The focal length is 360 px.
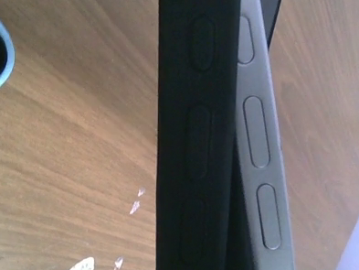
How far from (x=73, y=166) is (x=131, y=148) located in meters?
0.039

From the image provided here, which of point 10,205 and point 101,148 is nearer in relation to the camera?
point 10,205

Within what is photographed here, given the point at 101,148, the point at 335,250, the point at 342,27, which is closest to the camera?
the point at 101,148

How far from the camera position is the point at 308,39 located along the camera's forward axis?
0.345m

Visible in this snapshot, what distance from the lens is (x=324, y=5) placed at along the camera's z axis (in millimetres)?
351

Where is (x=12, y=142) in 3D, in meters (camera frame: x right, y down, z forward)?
(-0.074, 0.003, 0.159)

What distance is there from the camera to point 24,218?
17.2 centimetres

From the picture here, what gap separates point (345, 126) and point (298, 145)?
0.493 feet

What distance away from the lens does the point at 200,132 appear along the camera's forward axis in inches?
2.13

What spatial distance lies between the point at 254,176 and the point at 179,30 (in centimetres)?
2.8

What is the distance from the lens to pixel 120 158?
208 mm

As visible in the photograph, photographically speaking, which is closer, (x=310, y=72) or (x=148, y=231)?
(x=148, y=231)

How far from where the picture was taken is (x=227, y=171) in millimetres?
56

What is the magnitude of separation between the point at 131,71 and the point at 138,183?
0.227 feet

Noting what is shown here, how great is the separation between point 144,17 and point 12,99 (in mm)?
82

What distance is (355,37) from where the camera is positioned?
43.5cm

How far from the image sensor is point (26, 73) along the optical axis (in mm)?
157

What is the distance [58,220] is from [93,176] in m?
0.030

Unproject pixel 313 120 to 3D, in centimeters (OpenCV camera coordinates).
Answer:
(15.2, -1.6, 40.8)

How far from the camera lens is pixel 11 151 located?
16.0 centimetres

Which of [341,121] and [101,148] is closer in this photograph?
[101,148]

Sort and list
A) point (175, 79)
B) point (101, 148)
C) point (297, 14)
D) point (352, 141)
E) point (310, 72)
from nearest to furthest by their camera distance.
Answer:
point (175, 79)
point (101, 148)
point (297, 14)
point (310, 72)
point (352, 141)

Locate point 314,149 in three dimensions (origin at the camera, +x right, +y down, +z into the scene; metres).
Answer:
(0.166, 0.018, 0.437)
